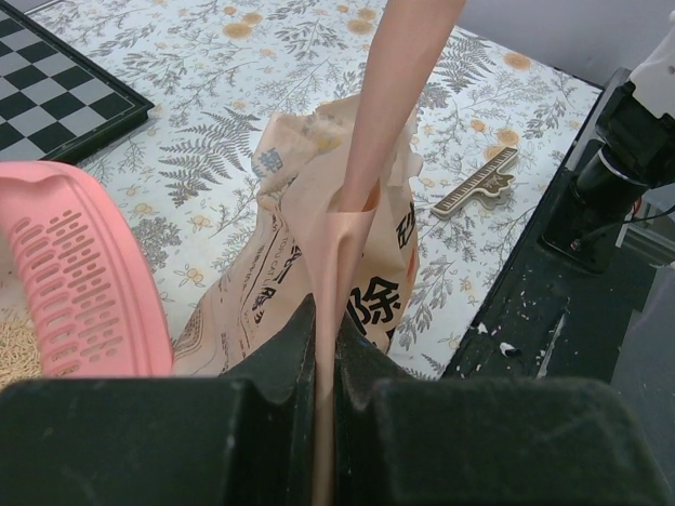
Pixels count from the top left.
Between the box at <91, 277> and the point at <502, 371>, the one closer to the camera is the box at <91, 277>.
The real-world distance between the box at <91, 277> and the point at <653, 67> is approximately 17.8 in.
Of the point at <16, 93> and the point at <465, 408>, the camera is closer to the point at <465, 408>.
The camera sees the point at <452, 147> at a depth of 20.1 in.
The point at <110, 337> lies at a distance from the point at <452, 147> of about 16.5 in.
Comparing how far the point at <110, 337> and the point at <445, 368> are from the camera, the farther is the point at <445, 368>.
